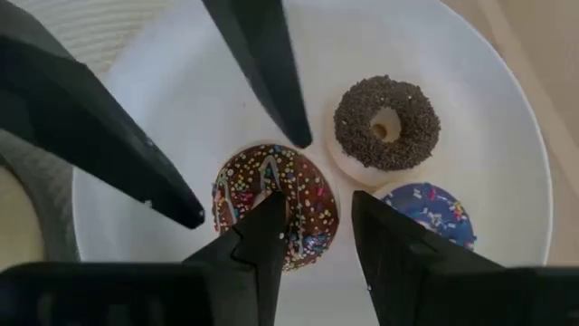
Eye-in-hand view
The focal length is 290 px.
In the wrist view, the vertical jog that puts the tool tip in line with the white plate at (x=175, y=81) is 0.043 metres up.
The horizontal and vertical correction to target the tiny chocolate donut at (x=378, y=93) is 0.027 metres right and 0.039 metres up.
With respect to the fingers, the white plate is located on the left.
